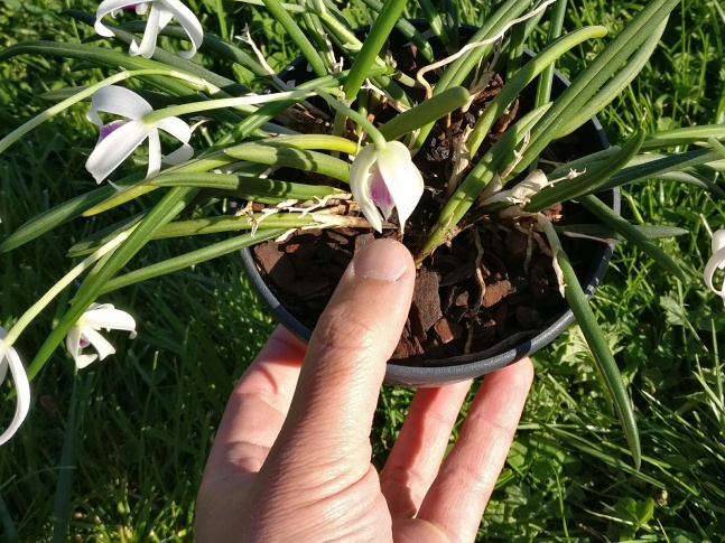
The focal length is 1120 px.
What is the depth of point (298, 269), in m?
0.389
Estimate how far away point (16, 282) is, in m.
0.507
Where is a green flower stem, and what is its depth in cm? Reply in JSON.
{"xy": [65, 105], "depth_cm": 31.3}
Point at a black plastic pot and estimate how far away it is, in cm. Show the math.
Pixel: (491, 362)
Opposite edges: (301, 338), (607, 245)
Size in the image = √((607 - 301)² + (338 - 245)²) = 320 px
Physical size ≈ 10.4 cm
Distance from the camera = focal length · physical size / size in the image = 1120 · 10.4 / 320 = 36.4 cm
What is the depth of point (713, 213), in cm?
50.1
